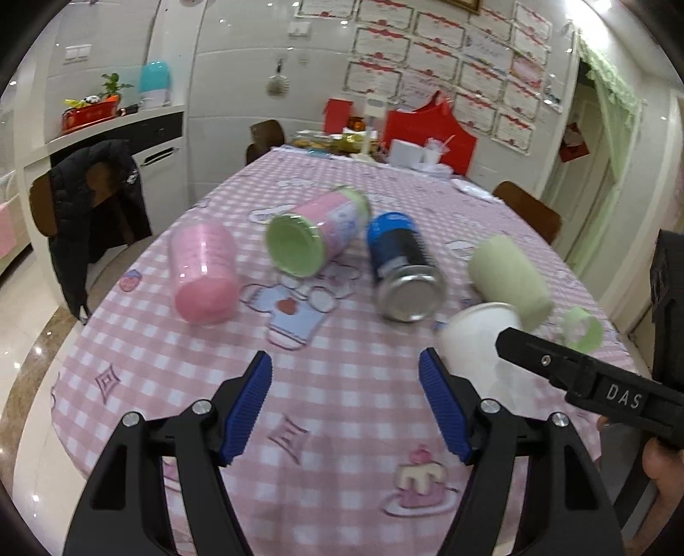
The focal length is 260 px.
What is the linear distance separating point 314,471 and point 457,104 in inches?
58.26

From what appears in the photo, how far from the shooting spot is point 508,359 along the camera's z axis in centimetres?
12.6

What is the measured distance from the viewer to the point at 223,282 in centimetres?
17.9

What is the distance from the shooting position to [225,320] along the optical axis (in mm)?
204

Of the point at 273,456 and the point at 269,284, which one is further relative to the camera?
the point at 269,284

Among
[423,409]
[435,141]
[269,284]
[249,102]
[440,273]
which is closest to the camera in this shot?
[423,409]

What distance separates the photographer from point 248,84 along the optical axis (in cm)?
97.1

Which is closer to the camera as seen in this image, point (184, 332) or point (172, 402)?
point (172, 402)

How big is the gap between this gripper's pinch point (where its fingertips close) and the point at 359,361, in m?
0.07

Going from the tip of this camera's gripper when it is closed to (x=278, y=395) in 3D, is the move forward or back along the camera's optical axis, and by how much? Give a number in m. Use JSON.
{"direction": "forward", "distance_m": 0.034}

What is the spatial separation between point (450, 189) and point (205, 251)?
2.495ft

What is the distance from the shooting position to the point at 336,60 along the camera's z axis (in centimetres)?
90.9

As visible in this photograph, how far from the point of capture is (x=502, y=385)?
14.1 cm

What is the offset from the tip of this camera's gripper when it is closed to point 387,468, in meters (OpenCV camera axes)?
(0.027, 0.080, 0.005)

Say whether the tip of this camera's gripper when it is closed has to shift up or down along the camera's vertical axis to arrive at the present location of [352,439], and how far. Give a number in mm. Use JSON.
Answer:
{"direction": "down", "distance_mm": 64}

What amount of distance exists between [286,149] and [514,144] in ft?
4.11

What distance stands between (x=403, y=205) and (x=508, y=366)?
0.43 metres

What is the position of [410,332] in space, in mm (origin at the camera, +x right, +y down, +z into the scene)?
(61, 43, 235)

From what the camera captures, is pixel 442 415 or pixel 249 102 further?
pixel 249 102

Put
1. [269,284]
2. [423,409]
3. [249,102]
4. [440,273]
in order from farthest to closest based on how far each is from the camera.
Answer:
[249,102]
[269,284]
[440,273]
[423,409]

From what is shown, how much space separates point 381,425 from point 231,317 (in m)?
0.15

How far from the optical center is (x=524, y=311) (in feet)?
0.73

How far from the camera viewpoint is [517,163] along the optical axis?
1.16 m

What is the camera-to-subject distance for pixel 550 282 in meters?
0.40

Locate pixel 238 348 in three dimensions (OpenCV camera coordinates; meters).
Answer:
(-0.080, 0.048, 0.186)

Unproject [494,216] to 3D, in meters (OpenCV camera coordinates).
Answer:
(0.425, -0.196, 0.637)

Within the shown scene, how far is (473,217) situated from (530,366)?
1.788 ft
